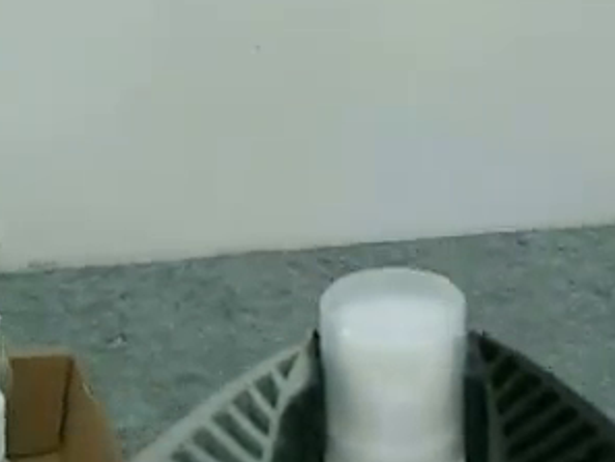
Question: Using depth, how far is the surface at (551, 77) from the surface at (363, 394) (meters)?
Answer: 0.504 m

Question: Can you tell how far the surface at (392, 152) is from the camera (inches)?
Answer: 22.7 in

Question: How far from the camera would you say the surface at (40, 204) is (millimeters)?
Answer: 515 mm

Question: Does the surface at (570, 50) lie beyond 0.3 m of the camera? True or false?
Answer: true

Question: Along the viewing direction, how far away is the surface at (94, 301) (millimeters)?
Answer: 495 mm

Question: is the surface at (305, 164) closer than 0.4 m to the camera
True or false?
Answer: false

